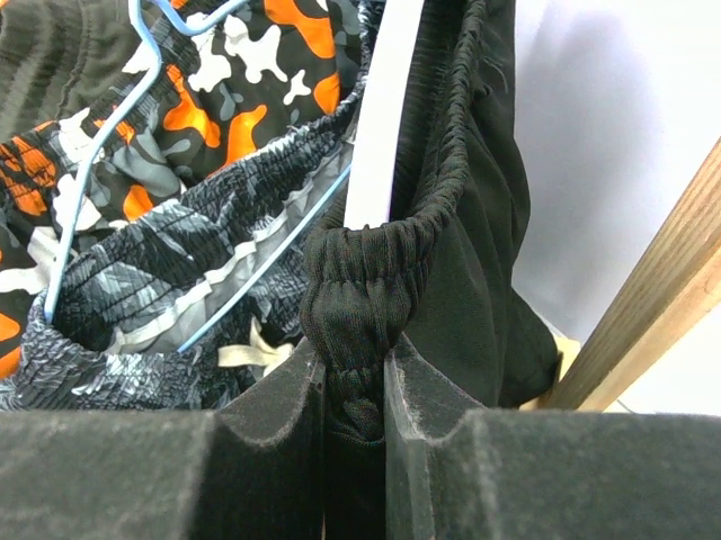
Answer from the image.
1. is the surface at x=98, y=368 more distant from the lens than the surface at x=433, y=420
Write 1 for yes and 0 for no.
1
2. Has the surface at x=147, y=190 got more than 4.7 inches of space between it and the camera? Write 1 for yes and 0 for no.
1
3. So how far is the surface at x=699, y=342 from the surface at x=147, y=190 (inches)?
19.5 inches
4. What distance separates the surface at x=699, y=342 from the camera (inches)?
18.2 inches
5. Seen from the camera, which is farther off, the surface at x=80, y=123 or the surface at x=37, y=36?
the surface at x=37, y=36
6. Any idea how far the surface at x=433, y=420 is from the surface at x=37, y=36 (inches)?
13.5 inches
7. Estimate how far from the lens the surface at x=254, y=206 is. Use inches.
10.8 inches
